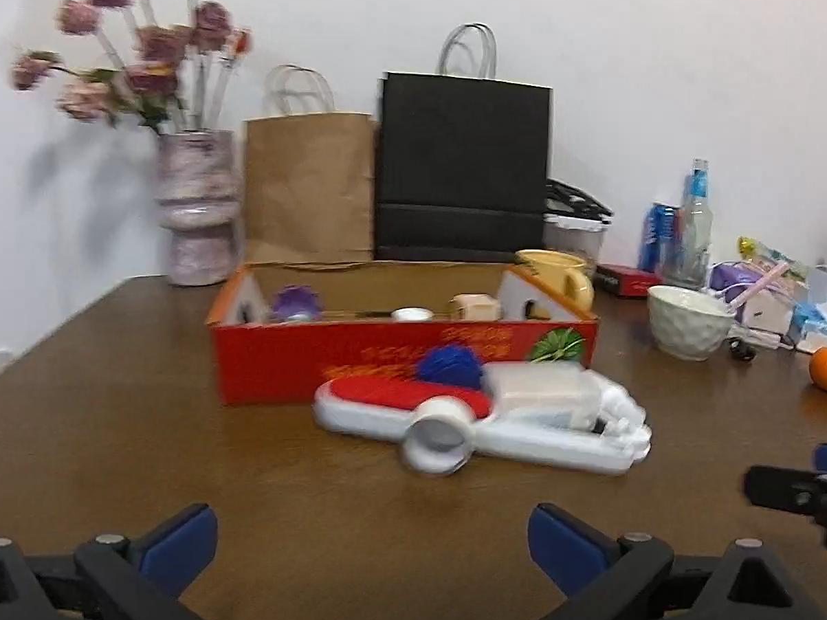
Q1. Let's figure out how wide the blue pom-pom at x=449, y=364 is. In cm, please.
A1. 3.4 cm.

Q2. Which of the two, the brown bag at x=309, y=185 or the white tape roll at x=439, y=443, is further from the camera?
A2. The brown bag.

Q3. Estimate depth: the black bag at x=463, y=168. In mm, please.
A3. 693 mm.

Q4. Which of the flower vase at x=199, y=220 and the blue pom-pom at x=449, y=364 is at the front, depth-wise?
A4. The blue pom-pom.

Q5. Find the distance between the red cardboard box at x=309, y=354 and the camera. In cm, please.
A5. 39.9 cm.

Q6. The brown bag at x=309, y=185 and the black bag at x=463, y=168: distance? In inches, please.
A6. 9.2 in.

